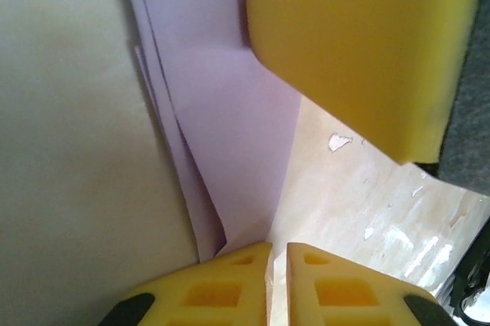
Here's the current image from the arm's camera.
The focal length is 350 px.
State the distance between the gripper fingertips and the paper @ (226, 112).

4.6 centimetres

